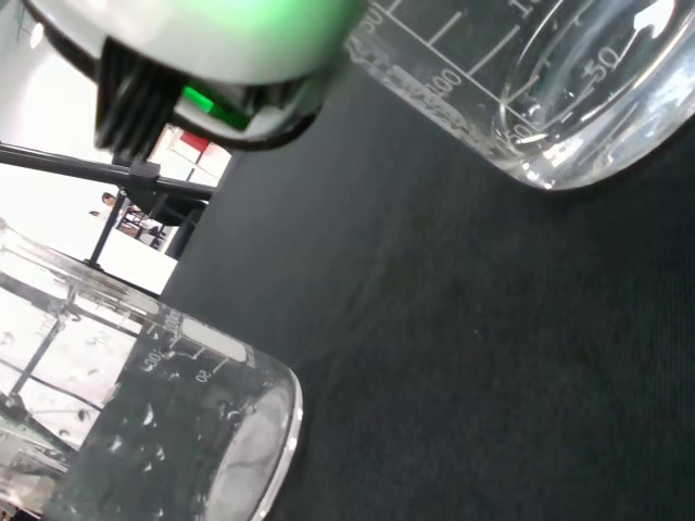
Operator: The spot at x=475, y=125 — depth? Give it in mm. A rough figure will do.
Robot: 120 mm
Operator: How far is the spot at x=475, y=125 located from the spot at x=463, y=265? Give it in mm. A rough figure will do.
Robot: 45 mm
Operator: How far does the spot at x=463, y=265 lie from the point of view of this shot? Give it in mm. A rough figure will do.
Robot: 157 mm
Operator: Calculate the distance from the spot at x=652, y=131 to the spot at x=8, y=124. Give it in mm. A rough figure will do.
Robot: 4694 mm
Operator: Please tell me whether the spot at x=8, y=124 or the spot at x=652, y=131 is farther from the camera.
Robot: the spot at x=8, y=124
